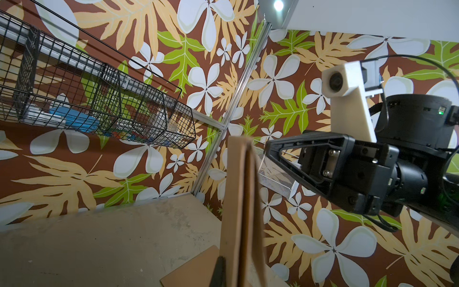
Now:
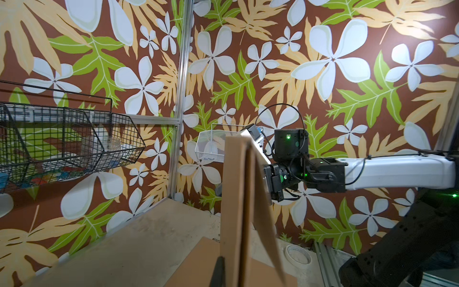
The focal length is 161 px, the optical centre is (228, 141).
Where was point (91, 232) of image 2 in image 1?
[125, 195]
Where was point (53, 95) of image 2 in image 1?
[144, 73]
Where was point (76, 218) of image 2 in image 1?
[120, 177]
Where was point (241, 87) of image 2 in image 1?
[294, 115]
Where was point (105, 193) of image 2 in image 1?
[147, 166]
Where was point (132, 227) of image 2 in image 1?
[156, 206]
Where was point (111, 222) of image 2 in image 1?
[141, 193]
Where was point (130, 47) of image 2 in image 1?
[209, 53]
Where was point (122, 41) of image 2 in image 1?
[205, 46]
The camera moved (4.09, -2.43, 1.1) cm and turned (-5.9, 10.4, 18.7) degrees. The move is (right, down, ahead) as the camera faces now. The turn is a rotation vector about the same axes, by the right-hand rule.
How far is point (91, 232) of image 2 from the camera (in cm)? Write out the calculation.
In image 1: (125, 195)
Lens distortion: small, but non-square pixels can throw off triangulation
Estimated depth ≈ 51.3 cm
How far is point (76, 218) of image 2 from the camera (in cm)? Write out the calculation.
In image 1: (120, 177)
Lens distortion: small, but non-square pixels can throw off triangulation
Estimated depth ≈ 46.7 cm
